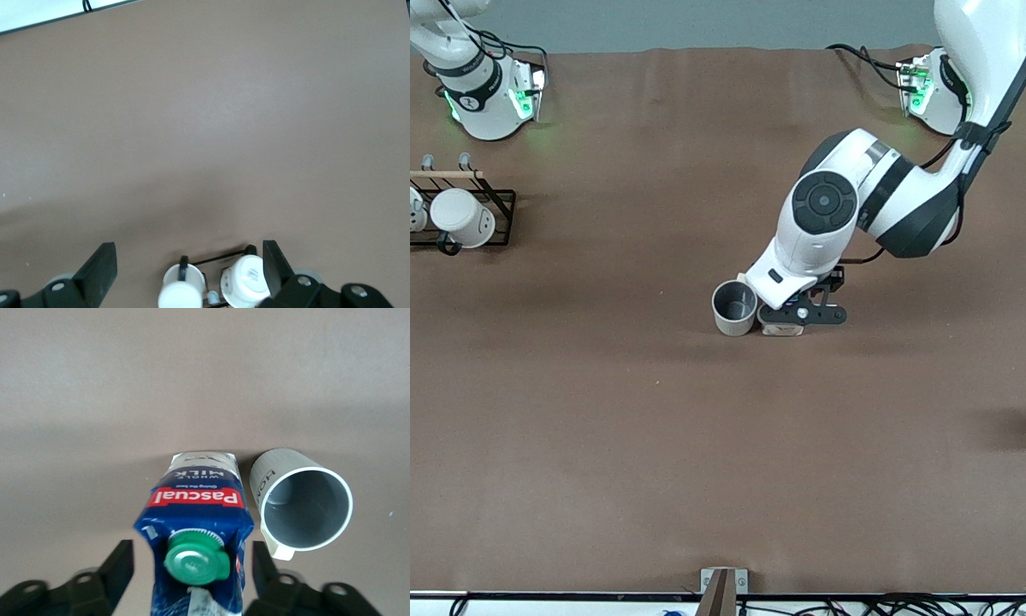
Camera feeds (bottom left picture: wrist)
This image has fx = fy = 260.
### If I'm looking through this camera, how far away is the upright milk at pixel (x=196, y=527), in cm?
Roughly 13.5 cm.

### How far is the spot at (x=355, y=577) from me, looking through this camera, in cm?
Its depth is about 35.2 cm.

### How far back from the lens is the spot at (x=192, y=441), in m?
Maybe 0.311 m.

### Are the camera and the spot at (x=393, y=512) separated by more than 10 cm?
Yes

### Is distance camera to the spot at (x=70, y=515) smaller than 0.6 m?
Yes

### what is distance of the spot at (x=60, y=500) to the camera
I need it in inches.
The depth is 13.2 in.

